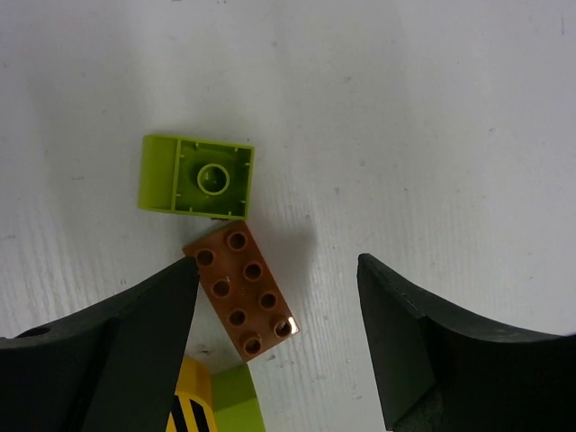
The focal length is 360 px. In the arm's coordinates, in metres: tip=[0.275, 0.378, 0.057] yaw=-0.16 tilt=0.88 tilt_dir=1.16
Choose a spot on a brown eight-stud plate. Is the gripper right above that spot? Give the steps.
Brown eight-stud plate: at (241, 291)
Going straight down, the gripper lands at: (267, 258)
Offset right in the image ≈ -0.013 m
Offset up in the image ≈ -0.014 m
Image right, in the arm's axes = (cos(yaw), sin(yaw)) = (cos(-0.16), sin(-0.16)) = (0.987, -0.159)
Image up, in the arm's axes = (-sin(yaw), cos(yaw)) = (0.159, 0.987)
Move = offset right × image right + offset up × image up = -0.013 × (0.987, -0.159) + (-0.014) × (0.159, 0.987) = (-0.015, -0.012) m
Target = tip + move = (0.275, 0.378) + (-0.015, -0.012) = (0.260, 0.366) m
Distance to move = √((-0.015)² + (-0.012)²) = 0.019 m
Lined up (within 0.02 m)? 0.019 < 0.02, so yes
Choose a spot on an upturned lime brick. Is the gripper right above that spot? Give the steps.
Upturned lime brick: at (198, 174)
Going straight down, the gripper lands at: (267, 258)
Offset right in the image ≈ -0.032 m
Offset up in the image ≈ 0.038 m
Image right, in the arm's axes = (cos(yaw), sin(yaw)) = (cos(-0.16), sin(-0.16)) = (0.987, -0.159)
Image up, in the arm's axes = (-sin(yaw), cos(yaw)) = (0.159, 0.987)
Move = offset right × image right + offset up × image up = -0.032 × (0.987, -0.159) + 0.038 × (0.159, 0.987) = (-0.026, 0.043) m
Target = tip + move = (0.275, 0.378) + (-0.026, 0.043) = (0.249, 0.421) m
Distance to move = √((-0.026)² + 0.043²) = 0.050 m
Lined up (within 0.02 m)? 0.050 ≥ 0.02, so no
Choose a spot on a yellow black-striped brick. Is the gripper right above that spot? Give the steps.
Yellow black-striped brick: at (188, 406)
Going straight down, the gripper lands at: (267, 258)
Offset right in the image ≈ -0.038 m
Offset up in the image ≈ -0.056 m
Image right, in the arm's axes = (cos(yaw), sin(yaw)) = (cos(-0.16), sin(-0.16)) = (0.987, -0.159)
Image up, in the arm's axes = (-sin(yaw), cos(yaw)) = (0.159, 0.987)
Move = offset right × image right + offset up × image up = -0.038 × (0.987, -0.159) + (-0.056) × (0.159, 0.987) = (-0.046, -0.049) m
Target = tip + move = (0.275, 0.378) + (-0.046, -0.049) = (0.229, 0.329) m
Distance to move = √((-0.046)² + (-0.049)²) = 0.067 m
Lined up (within 0.02 m)? 0.067 ≥ 0.02, so no
